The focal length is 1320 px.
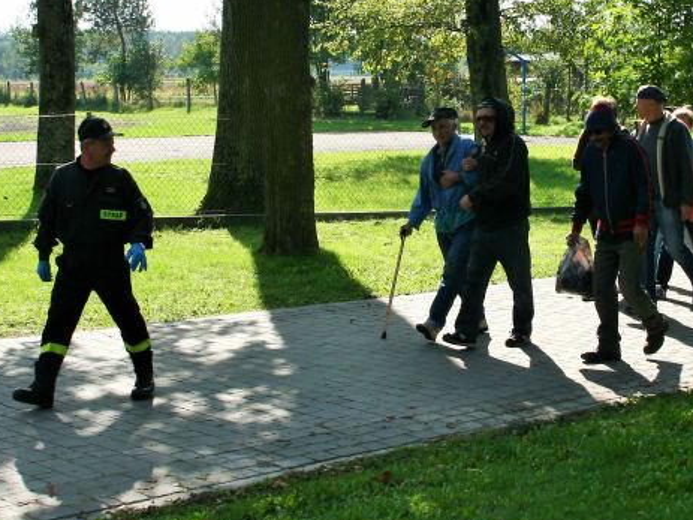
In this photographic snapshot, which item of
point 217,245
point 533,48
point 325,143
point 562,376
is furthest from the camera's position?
point 325,143

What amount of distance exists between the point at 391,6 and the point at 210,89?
1669 inches

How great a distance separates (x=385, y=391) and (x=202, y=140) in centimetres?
2364

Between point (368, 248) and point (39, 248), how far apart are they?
7.27m

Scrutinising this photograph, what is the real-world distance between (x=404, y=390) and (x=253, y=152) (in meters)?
9.96

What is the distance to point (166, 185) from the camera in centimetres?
2099

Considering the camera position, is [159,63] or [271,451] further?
[159,63]

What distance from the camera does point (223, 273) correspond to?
1341cm

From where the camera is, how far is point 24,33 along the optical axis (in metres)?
68.2

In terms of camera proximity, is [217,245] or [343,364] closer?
[343,364]

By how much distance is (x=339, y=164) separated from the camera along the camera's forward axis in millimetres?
27199

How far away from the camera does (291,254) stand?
14302mm

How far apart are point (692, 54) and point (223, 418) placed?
40.0ft

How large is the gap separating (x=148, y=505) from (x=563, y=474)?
1992 mm

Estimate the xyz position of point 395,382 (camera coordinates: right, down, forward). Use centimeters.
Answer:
(33, 81, 878)

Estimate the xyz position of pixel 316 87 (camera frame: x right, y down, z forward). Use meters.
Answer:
(-1.33, -7.72, 59.16)

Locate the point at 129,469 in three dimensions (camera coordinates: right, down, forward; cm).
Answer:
(-110, 106, 687)

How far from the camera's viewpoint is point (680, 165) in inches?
404

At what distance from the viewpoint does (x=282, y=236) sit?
46.9 feet

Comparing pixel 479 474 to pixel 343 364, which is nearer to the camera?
pixel 479 474

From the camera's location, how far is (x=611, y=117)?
29.3 feet

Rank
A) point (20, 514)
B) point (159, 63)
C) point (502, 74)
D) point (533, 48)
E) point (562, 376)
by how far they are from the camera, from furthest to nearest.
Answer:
point (159, 63) → point (533, 48) → point (502, 74) → point (562, 376) → point (20, 514)

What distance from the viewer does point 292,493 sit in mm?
6256
